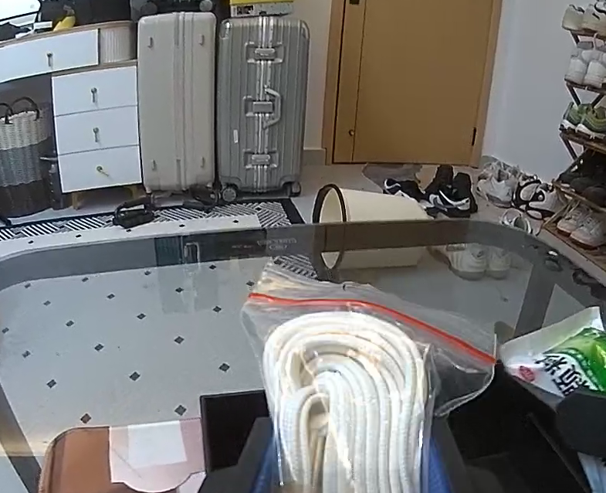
> how far between point [248, 62] and point [603, 104]
I need it in metres. Return JSON.
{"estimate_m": 1.39}
> Which is at a greater distance from the camera, point [319, 140] or point [225, 59]? Return JSON.
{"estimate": "point [319, 140]"}
> What's the length of the vector from point [319, 140] to point [225, 59] (metres)? Return JSON.
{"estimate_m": 0.84}
> Report the point-to-point distance between point [463, 374] and point [337, 93]. I need it in metres. Return JSON.
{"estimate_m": 2.36}
> Tell me how far into the scene point [603, 104] sits, measured from the camera. I need it in metres. Return JSON.
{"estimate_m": 1.57}
> what is distance of point [463, 374] to the camera
I need it in metres. Return JSON.
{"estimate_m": 0.12}
> Looking at this photo, what's the depth of point [526, 19] (metres)? Return JSON.
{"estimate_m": 2.08}
